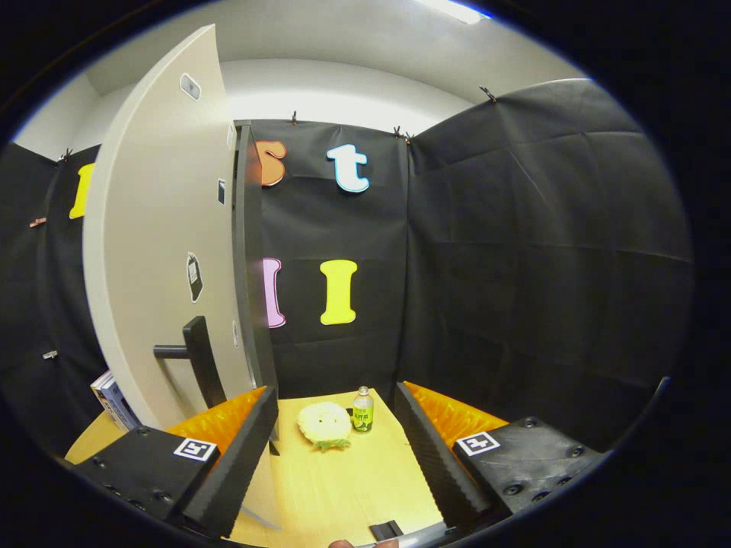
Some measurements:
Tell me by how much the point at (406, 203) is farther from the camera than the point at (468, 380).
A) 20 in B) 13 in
B) 13 in
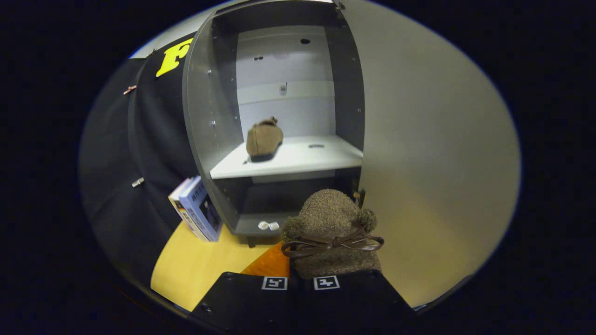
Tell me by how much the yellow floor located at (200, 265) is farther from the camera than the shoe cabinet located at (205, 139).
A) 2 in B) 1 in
A) 2 in
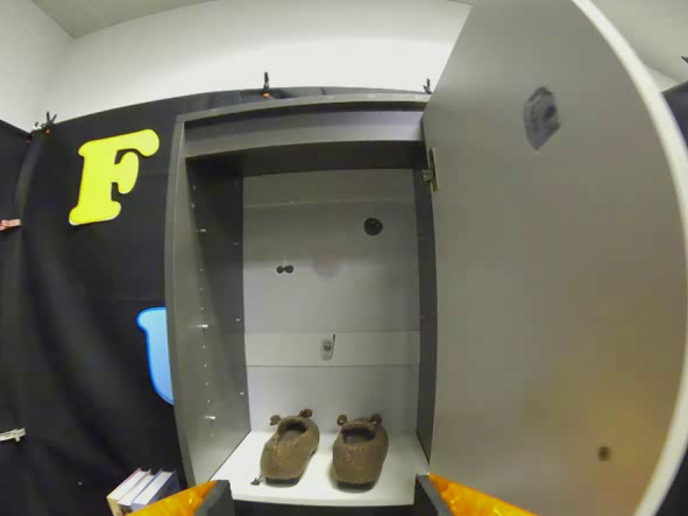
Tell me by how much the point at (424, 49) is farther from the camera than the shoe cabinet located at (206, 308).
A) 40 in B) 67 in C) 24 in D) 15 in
C) 24 in
